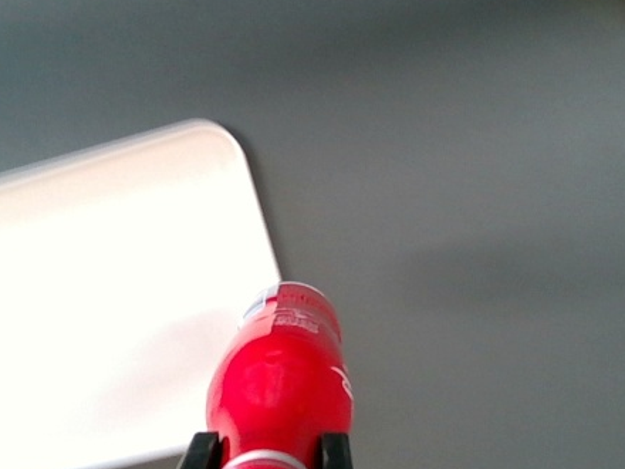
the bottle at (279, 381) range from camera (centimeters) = 15.1
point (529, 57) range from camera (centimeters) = 43.1
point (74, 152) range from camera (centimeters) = 44.4
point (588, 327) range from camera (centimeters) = 45.2
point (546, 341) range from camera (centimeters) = 45.4
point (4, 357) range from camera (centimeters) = 46.4
